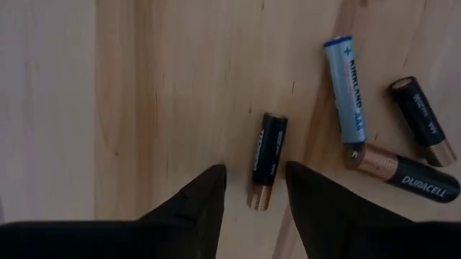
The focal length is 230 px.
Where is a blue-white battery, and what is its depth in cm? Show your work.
Position in the image: (348, 101)
Endpoints: (337, 38), (357, 143)
Size in the image = sqrt((357 - 337)^2 + (143 - 38)^2) = 107 px
Real size: about 4.2 cm
Distance from the camera = focal length * real size / size in the image = 230 * 4.2 / 107 = 9.0 cm
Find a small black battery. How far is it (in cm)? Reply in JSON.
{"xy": [268, 158], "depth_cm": 10.1}
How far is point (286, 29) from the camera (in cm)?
9.1
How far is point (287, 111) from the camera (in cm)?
10.0
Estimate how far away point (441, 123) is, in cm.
10.3
